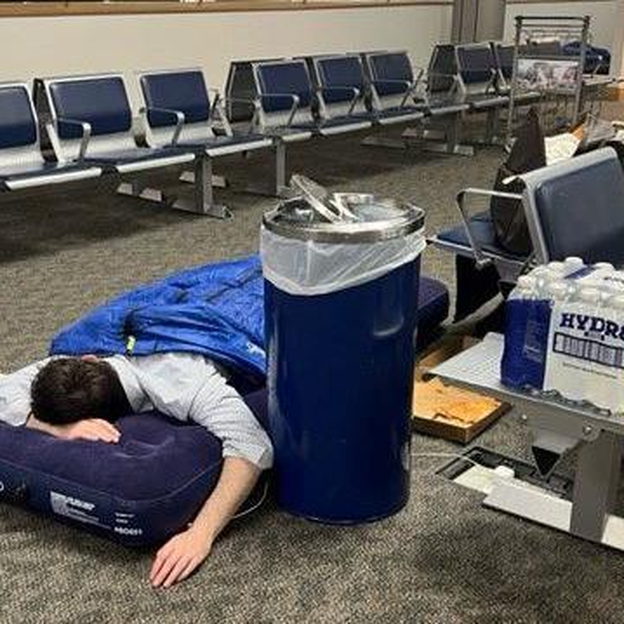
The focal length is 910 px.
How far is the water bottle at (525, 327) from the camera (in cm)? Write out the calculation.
Endpoints: (534, 277), (522, 392)
True size ~ 22.8 cm
Size in the image = sqrt((534 - 522)**2 + (392 - 277)**2) = 116 px
Distance from the camera = focal length * true size / size in the image = 910 * 22.8 / 116 = 178.9 cm
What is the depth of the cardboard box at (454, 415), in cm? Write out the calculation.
Endpoints: (414, 382), (505, 412)
True size ~ 27.3 cm
Size in the image = sqrt((505 - 414)**2 + (412 - 382)**2) = 96 px
Distance from the camera = focal length * true size / size in the image = 910 * 27.3 / 96 = 258.8 cm
